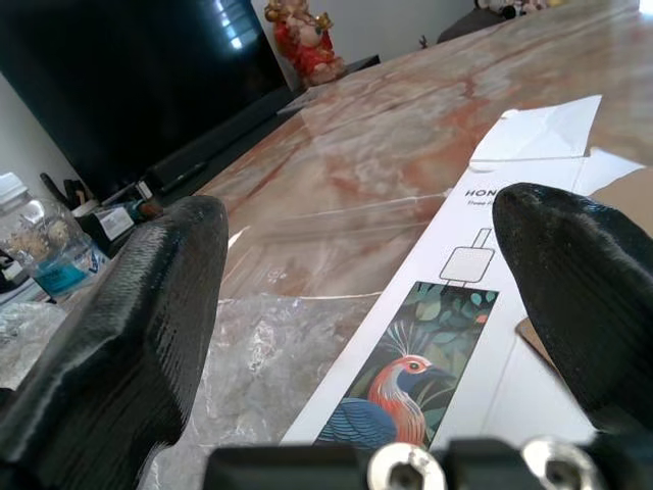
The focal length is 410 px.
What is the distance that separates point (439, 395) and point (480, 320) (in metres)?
0.033

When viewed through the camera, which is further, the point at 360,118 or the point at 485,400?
the point at 360,118

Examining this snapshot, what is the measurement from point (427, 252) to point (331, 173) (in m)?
0.239

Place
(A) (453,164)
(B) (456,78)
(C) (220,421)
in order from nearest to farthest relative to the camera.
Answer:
(C) (220,421) < (A) (453,164) < (B) (456,78)

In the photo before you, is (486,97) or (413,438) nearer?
(413,438)

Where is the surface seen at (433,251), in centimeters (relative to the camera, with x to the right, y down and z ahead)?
(5.1, 0.4, 19.6)

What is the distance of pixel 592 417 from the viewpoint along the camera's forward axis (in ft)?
0.231

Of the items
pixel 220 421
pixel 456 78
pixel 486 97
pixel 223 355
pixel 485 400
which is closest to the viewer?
pixel 485 400

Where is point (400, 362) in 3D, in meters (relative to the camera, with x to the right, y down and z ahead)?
(0.027, 0.043, 0.150)

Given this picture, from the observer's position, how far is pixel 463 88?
1.536ft

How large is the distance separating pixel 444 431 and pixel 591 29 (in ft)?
1.741

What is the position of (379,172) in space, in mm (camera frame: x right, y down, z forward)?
(48, -64, 365)

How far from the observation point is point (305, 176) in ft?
1.465

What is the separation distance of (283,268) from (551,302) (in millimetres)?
224

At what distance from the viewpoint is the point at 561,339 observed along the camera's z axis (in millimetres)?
76

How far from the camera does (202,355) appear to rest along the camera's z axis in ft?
0.258

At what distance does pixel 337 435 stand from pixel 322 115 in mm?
565

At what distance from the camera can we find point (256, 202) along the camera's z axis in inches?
17.59

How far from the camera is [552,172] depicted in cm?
22.1

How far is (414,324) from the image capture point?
162 mm

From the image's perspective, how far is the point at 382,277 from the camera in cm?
22.6

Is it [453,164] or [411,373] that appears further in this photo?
[453,164]

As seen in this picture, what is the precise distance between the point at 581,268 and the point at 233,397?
16.0 centimetres
